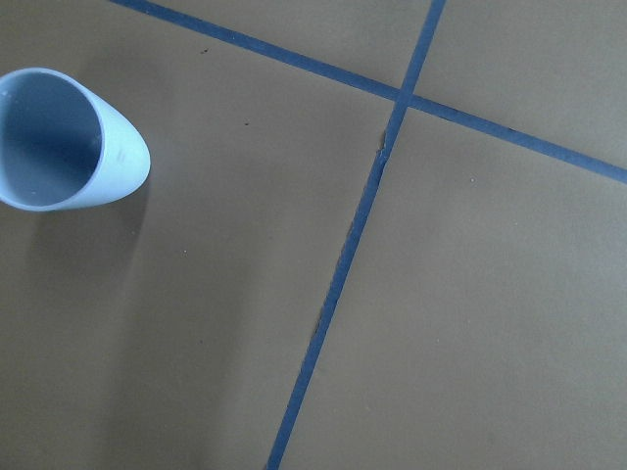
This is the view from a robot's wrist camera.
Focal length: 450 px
point (x=217, y=418)/point (x=36, y=161) farther from lens = Point (x=217, y=418).
range to point (x=180, y=408) = 36.3 centimetres.
point (x=178, y=99) camera distance = 35.3 centimetres.
point (x=21, y=306) to point (x=548, y=372) straight line = 42.4 centimetres.
range to point (x=472, y=76) = 35.4 centimetres.
point (x=21, y=306) depth = 35.9 centimetres.
point (x=548, y=372) distance from viewpoint = 36.4 centimetres.
